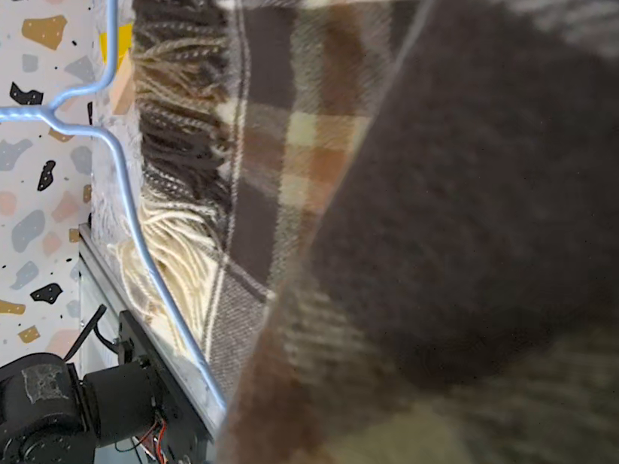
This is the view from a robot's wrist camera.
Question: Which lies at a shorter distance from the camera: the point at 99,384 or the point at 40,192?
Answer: The point at 99,384

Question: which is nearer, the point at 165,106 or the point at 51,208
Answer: The point at 165,106

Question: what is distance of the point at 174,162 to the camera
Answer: 30.3cm

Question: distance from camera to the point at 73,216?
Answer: 69.3cm

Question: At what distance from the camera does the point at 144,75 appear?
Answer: 30.3cm

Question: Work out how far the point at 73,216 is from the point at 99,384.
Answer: 32.7cm

